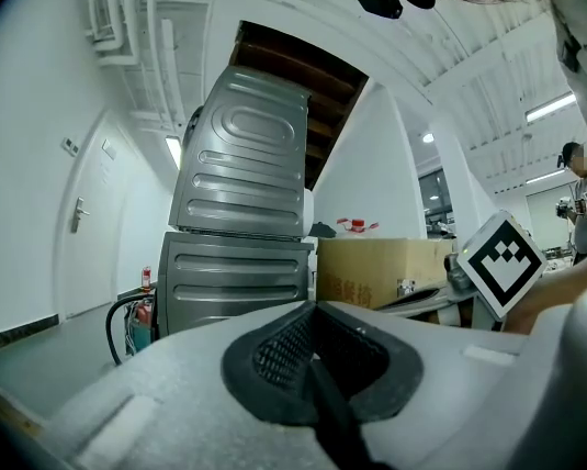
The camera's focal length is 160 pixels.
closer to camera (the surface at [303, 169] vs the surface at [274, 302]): the surface at [274, 302]
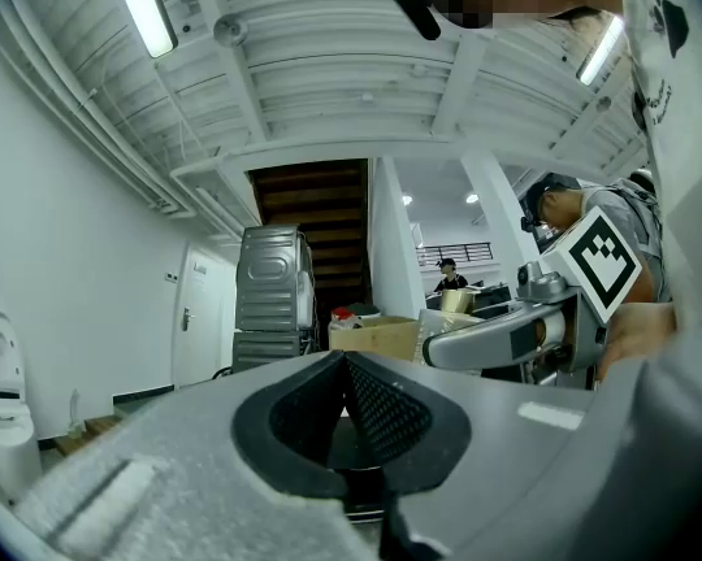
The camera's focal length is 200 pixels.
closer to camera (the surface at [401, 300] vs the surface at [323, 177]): the surface at [401, 300]
